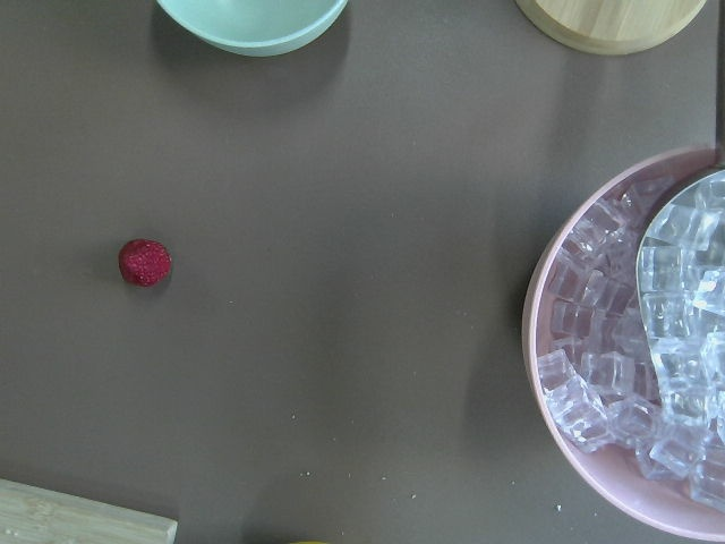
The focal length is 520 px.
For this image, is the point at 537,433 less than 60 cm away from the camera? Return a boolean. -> true
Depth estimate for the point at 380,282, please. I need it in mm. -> 356 mm
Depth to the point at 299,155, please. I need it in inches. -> 14.1 in
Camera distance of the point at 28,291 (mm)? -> 355 mm
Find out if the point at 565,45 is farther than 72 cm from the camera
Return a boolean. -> false
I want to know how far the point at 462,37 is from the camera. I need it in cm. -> 35.9 cm
